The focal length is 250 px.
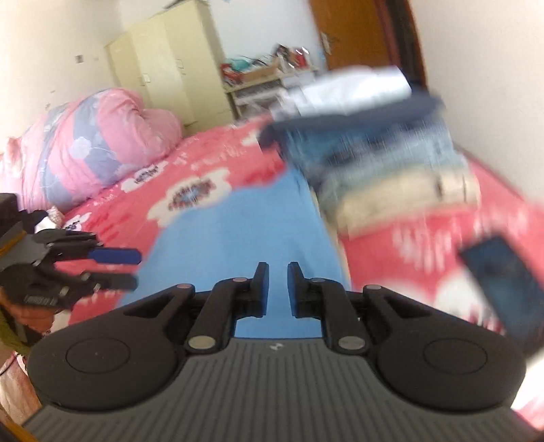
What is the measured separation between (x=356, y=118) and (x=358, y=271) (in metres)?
0.181

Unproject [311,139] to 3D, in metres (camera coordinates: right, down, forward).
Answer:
(0.042, -0.092, 0.315)

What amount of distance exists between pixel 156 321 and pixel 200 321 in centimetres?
1.3

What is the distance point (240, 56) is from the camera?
212.3 cm

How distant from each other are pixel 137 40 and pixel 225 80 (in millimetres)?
1026

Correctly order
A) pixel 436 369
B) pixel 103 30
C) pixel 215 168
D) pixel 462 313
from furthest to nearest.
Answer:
1. pixel 103 30
2. pixel 215 168
3. pixel 462 313
4. pixel 436 369

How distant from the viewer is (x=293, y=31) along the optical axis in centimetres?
195.9

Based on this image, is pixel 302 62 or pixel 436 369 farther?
pixel 302 62

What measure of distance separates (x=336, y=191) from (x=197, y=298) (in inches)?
9.97

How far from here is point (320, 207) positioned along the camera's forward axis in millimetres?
313

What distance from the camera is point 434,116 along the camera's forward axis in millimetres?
277

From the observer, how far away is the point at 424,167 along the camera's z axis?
277 mm

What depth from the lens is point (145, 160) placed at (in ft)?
3.354

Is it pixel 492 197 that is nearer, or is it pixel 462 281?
pixel 462 281

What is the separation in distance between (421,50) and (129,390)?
2072 millimetres

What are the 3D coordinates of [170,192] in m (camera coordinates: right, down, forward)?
(-0.301, -0.054, 0.674)

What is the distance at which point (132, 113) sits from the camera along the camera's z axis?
3.321ft

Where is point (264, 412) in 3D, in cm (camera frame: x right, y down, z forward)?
(-0.3, 3.8, 3.7)

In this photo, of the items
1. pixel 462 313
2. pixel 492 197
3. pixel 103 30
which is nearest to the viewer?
pixel 462 313

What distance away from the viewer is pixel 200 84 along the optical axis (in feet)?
6.587

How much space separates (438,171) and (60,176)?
51.52 inches

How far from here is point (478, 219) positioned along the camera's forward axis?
246 millimetres

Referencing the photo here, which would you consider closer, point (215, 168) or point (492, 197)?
point (492, 197)
